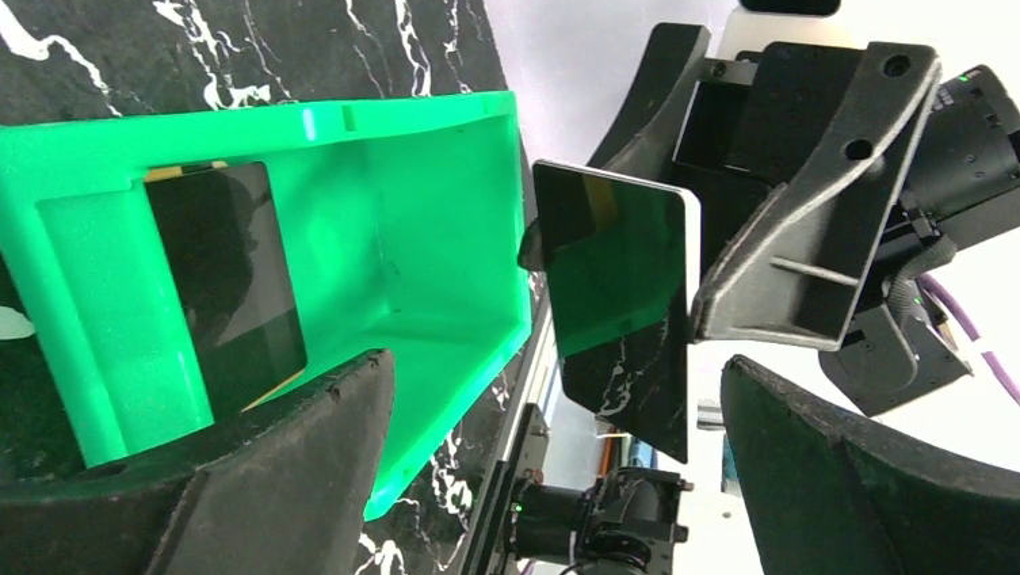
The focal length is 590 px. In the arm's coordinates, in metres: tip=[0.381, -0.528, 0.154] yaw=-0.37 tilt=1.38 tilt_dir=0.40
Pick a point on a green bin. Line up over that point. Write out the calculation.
Green bin: at (393, 178)
Spot straight below the gripper: (146, 332)
Error right in the picture ~ 0.117 m
Error up in the picture ~ 0.055 m
Picture right, in the arm's axes = (cos(yaw), sin(yaw)) = (cos(-0.37), sin(-0.37)) = (0.932, -0.362)
Picture up, in the arm's axes = (-sin(yaw), cos(yaw)) = (0.362, 0.932)
Move = error right * picture right + error up * picture up = 0.117 * (0.932, -0.362) + 0.055 * (0.362, 0.932) = (0.129, 0.009) m
New position = tip + move = (0.381, -0.528) + (0.129, 0.009) = (0.510, -0.519) m
Distance to move = sqrt(0.129**2 + 0.009**2) = 0.129 m
Already lined up (within 0.02 m)? 0.129 >= 0.02, so no
